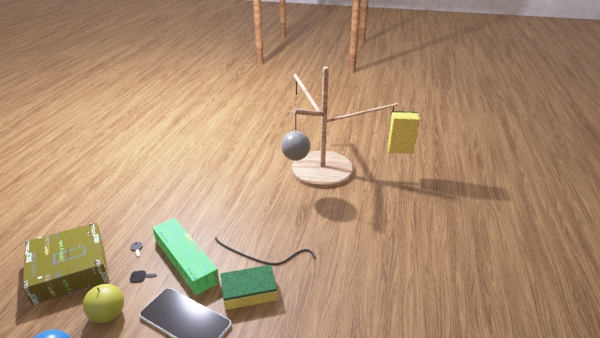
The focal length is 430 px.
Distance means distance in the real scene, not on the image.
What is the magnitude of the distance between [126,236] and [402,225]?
0.594 meters

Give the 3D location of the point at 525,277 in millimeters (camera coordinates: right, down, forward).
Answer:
(432, 208, 817)

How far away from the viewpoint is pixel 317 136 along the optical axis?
128.0cm

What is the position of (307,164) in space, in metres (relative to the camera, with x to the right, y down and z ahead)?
(0.020, -0.012, 1.128)

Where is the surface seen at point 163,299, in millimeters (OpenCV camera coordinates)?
(-243, 232, 767)

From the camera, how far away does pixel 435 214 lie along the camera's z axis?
3.204 feet

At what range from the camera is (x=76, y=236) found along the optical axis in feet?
2.799

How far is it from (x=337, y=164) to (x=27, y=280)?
71.6 centimetres

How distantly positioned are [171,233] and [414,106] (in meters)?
0.933

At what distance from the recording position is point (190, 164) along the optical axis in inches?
45.47

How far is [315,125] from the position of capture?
1.342 meters

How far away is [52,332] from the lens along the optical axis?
2.125 feet

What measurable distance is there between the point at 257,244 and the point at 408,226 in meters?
0.330

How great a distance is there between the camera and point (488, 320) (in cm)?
73.5

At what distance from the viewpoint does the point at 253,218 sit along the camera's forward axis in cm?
96.6

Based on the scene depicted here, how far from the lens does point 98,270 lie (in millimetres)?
791
